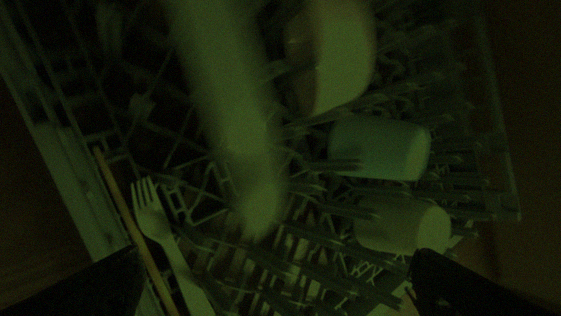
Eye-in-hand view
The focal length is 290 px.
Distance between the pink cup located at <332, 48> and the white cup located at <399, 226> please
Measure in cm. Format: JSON {"result_cm": 20.2}
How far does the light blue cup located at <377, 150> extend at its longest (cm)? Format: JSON {"result_cm": 10.4}
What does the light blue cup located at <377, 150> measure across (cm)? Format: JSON {"result_cm": 6.5}
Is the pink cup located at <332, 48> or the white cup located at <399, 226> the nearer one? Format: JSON {"result": "pink cup"}
